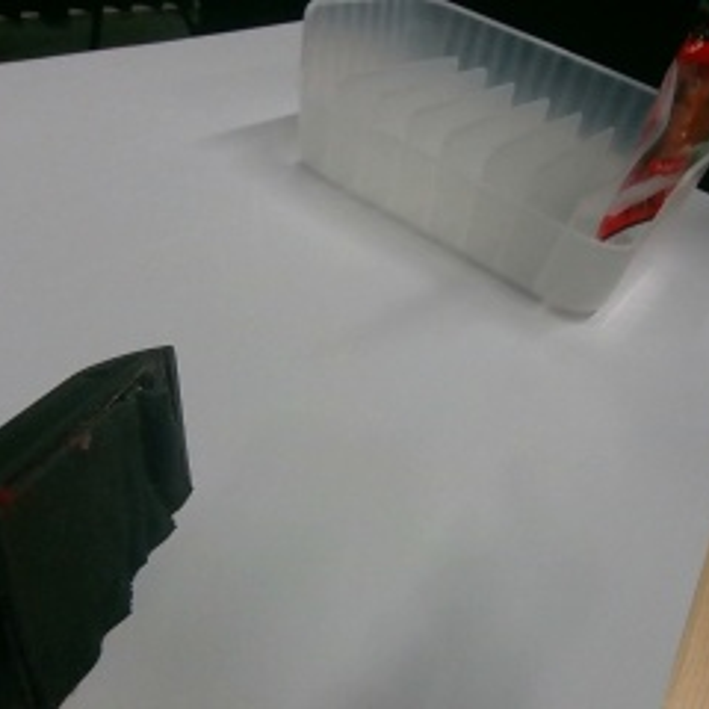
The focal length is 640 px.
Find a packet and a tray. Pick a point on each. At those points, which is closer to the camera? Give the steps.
Packet: at (677, 119), depth: about 30.3 cm
Tray: at (471, 146), depth: about 34.5 cm
Comparison: 30.3 < 34.5
Closer to the camera: packet
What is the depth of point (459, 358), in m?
0.303
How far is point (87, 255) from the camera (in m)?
0.295
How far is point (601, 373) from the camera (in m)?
0.320
